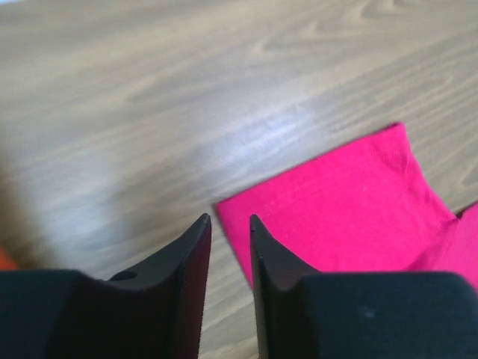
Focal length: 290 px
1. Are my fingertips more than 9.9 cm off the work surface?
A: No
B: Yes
A
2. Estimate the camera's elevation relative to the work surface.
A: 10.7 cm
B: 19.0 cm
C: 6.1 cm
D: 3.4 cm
B
